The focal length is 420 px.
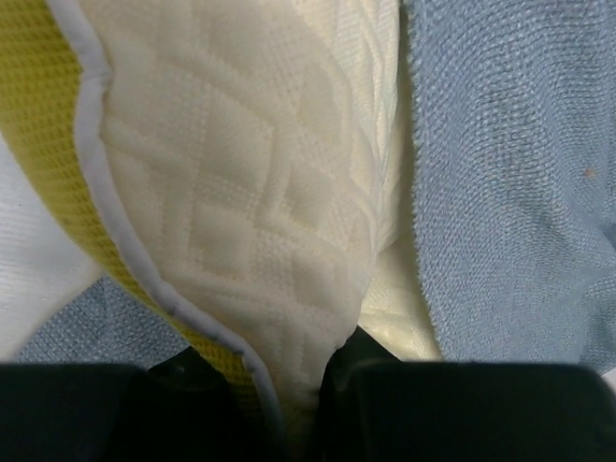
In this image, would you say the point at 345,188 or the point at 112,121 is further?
the point at 345,188

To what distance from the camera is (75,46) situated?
6.8 centimetres

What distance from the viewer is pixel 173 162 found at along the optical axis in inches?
2.86

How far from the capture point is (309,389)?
8.1 cm

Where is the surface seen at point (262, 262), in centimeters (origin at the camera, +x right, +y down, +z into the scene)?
(-0.8, 0.6, 7.8)

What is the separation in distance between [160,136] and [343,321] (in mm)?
51

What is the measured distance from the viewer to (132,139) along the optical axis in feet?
0.23

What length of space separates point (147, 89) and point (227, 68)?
14 mm

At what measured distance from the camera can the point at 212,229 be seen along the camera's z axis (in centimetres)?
7.5

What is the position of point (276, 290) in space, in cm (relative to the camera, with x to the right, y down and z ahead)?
(-0.6, 1.1, 7.9)

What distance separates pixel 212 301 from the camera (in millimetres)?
74

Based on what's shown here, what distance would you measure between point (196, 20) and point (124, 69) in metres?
0.01

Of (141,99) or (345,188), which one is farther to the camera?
(345,188)

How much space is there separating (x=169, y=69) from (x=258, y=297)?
42mm

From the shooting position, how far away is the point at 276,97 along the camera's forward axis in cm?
8.1

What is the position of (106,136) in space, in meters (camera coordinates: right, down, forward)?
(-0.033, -0.015, 0.069)

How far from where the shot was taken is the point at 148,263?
71mm

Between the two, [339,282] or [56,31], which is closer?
[56,31]

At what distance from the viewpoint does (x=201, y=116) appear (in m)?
0.07
